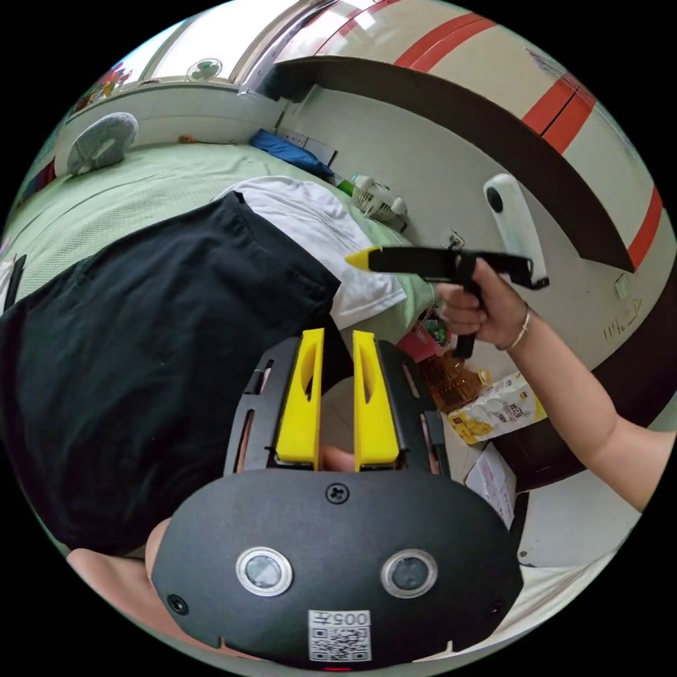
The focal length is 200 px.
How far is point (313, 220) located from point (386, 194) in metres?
0.753

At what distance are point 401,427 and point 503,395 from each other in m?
1.437

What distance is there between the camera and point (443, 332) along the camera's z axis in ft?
3.790

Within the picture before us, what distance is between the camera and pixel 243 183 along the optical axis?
0.372m

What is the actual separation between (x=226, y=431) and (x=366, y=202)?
46.53 inches

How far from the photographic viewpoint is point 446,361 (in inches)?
48.48

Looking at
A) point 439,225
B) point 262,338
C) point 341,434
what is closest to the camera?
point 262,338

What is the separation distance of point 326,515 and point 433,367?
56.24 inches

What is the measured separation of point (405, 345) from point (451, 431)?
2.824 ft

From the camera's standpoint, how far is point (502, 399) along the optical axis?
1.032 m

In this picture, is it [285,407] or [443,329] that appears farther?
[443,329]

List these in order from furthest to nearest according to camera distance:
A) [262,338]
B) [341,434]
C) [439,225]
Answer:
1. [439,225]
2. [341,434]
3. [262,338]

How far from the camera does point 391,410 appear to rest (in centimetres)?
7.8

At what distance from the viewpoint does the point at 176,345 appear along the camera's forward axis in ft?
0.670

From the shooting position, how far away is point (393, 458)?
0.204 feet

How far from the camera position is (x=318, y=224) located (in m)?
0.408

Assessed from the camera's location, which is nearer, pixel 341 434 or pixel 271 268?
pixel 271 268

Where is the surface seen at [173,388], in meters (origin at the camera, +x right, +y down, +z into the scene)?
(-0.204, 0.055, 0.182)

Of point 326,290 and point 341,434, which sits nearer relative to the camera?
point 326,290

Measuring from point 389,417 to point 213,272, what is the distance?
1.088ft

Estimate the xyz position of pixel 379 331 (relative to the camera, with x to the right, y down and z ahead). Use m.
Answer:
(0.097, -0.029, 0.518)

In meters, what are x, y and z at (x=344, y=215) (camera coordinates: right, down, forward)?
(0.004, -0.383, 0.528)

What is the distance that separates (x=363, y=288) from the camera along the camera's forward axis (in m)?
0.415
